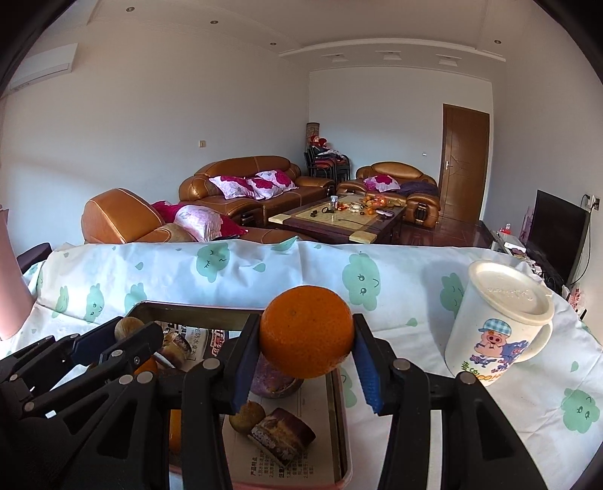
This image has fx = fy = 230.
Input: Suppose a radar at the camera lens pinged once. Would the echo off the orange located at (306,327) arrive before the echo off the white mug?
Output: yes
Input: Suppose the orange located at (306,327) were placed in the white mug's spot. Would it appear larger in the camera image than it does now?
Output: no
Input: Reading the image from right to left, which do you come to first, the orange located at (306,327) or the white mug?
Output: the white mug
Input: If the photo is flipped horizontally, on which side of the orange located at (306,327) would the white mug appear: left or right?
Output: left
